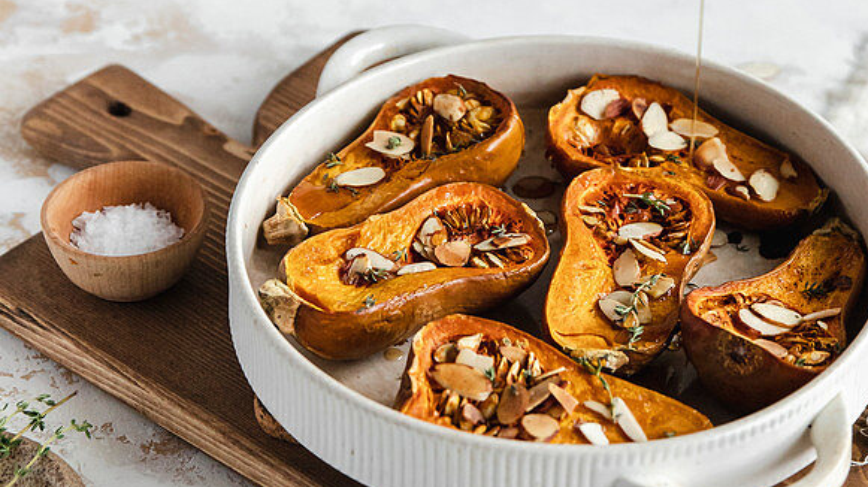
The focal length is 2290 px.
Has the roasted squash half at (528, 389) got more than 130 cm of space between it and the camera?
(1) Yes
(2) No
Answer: 2
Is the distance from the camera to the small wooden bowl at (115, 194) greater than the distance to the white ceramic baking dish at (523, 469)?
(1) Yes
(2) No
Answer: 1
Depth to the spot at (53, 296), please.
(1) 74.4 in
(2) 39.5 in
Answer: 2
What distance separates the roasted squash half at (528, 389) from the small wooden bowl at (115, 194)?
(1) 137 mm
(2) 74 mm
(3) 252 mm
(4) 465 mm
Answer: 3
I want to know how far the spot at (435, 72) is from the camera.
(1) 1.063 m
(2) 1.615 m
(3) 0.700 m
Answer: 1
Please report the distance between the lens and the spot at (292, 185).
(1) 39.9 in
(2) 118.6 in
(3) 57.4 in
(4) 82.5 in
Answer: 1
